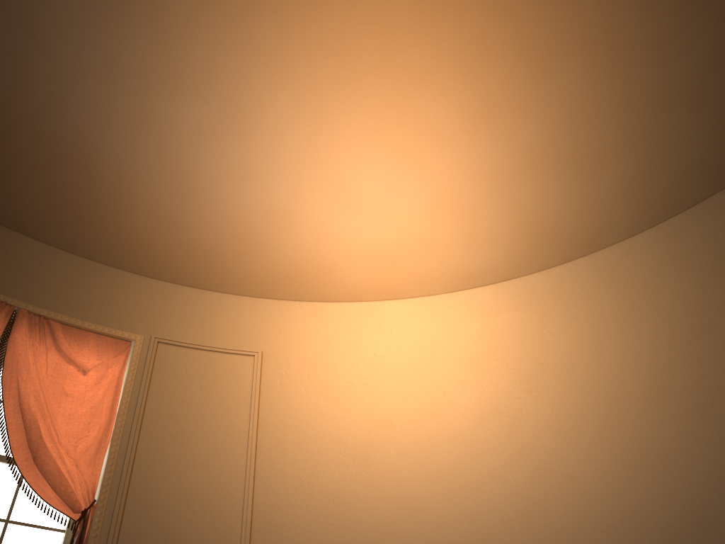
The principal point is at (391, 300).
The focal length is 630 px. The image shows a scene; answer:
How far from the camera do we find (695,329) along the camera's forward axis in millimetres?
3755

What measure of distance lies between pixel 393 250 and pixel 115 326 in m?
1.83

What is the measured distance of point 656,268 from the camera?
413cm

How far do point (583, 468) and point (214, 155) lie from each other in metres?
2.75

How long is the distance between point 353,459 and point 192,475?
92 cm

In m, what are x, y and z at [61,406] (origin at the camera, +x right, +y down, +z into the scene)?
(-1.81, 0.58, 3.45)

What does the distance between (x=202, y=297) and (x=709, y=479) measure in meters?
3.30

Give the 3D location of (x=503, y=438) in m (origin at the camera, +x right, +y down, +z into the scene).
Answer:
(0.68, 0.83, 3.81)

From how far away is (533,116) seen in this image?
3573 mm

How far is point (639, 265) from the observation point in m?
4.20

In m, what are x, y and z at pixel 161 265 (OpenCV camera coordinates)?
(-1.54, -0.23, 4.19)

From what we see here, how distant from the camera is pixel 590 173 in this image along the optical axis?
3.91 meters

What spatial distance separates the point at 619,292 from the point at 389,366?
5.29 ft

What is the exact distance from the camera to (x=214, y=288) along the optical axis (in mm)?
4395

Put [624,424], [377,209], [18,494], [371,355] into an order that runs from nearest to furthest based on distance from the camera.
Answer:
[18,494]
[624,424]
[377,209]
[371,355]

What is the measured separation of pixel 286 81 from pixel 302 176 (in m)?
0.61

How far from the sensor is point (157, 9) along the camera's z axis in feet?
9.72

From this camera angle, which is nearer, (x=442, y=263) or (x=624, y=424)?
(x=624, y=424)

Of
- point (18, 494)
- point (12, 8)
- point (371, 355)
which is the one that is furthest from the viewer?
point (371, 355)

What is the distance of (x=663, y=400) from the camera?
11.9 ft

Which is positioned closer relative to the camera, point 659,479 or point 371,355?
point 659,479

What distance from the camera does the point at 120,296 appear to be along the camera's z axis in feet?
13.3

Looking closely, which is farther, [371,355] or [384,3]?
[371,355]
